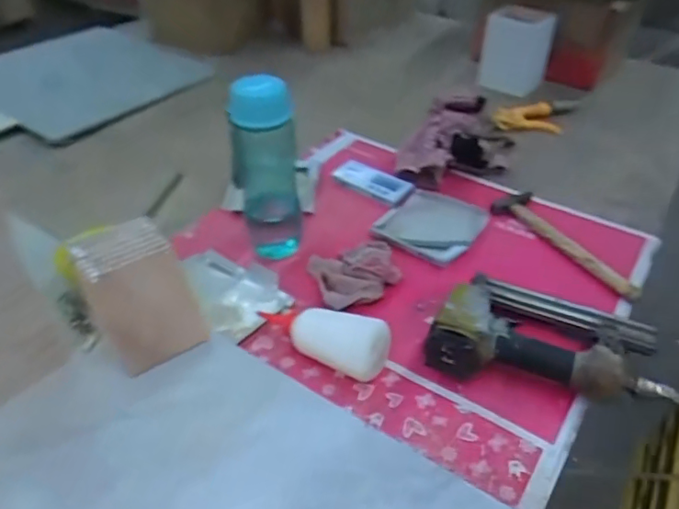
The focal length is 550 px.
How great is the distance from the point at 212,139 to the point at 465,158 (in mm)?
501

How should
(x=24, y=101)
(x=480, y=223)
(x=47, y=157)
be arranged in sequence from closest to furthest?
(x=480, y=223), (x=47, y=157), (x=24, y=101)

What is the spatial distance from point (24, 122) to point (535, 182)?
3.294ft

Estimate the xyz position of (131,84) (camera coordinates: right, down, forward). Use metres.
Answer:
(-0.418, -0.344, 1.133)

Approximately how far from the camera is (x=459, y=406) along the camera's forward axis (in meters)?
0.563

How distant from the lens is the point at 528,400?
566mm

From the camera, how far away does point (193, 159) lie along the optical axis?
1070mm

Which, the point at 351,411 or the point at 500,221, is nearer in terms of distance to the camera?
the point at 351,411

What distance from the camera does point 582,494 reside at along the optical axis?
46.71 inches

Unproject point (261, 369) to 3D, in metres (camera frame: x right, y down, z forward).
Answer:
(-0.081, 0.120, 0.579)

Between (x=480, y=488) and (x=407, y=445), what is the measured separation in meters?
0.075

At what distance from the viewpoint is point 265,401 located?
549 mm

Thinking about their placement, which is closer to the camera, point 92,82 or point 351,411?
point 351,411

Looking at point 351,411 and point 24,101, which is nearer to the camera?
point 351,411

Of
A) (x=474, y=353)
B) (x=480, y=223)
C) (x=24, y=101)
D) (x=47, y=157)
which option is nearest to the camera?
(x=474, y=353)

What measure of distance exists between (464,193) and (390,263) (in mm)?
257

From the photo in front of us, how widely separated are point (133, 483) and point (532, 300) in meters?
0.465

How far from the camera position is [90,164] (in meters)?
0.977

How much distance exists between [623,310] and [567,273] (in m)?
0.087

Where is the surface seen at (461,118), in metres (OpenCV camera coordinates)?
(0.224, -0.250, 1.006)

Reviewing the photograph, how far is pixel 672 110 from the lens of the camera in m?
1.123

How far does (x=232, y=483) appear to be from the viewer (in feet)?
1.615

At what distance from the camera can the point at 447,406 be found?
22.13 inches
